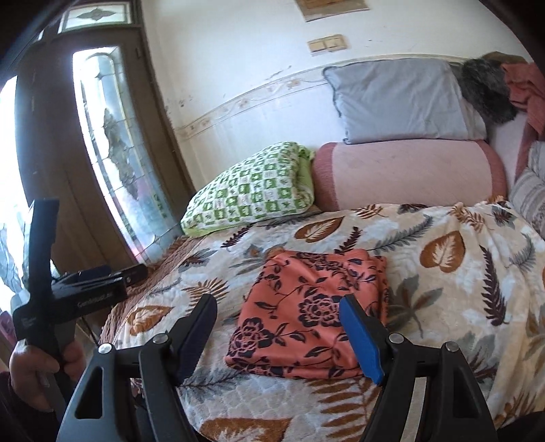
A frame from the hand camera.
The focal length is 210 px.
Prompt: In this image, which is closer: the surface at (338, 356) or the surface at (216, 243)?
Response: the surface at (338, 356)

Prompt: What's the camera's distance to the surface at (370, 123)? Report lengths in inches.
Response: around 26.2 inches

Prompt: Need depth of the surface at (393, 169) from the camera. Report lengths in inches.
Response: around 24.0 inches

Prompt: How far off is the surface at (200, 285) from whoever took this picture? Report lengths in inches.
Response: around 20.8 inches

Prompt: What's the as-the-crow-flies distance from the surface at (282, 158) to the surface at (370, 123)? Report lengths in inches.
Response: around 15.1 inches

